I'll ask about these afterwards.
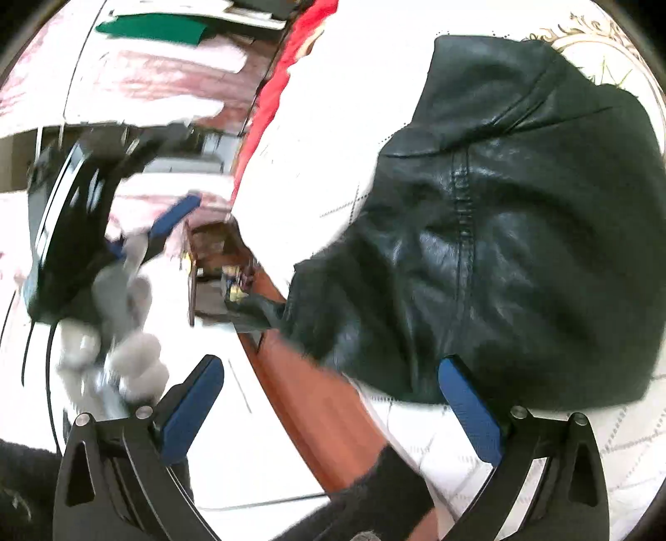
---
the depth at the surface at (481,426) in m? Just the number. 0.069
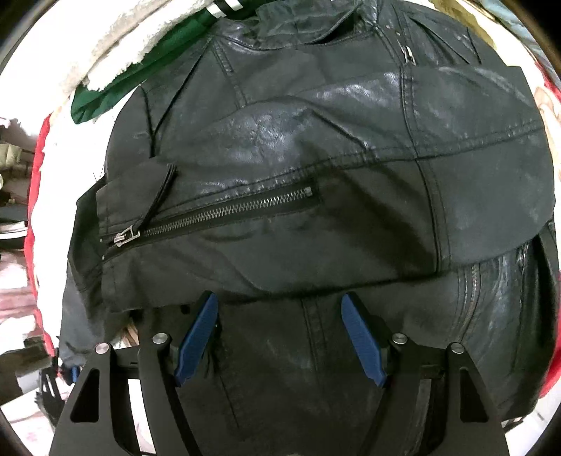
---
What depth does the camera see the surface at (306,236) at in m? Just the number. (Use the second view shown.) 0.134
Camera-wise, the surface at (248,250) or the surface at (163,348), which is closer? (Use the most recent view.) surface at (163,348)
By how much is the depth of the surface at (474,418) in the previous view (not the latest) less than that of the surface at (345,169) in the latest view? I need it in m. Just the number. 0.050
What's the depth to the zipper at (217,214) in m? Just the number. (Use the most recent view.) 0.145
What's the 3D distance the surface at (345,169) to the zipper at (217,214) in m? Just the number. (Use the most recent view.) 0.090
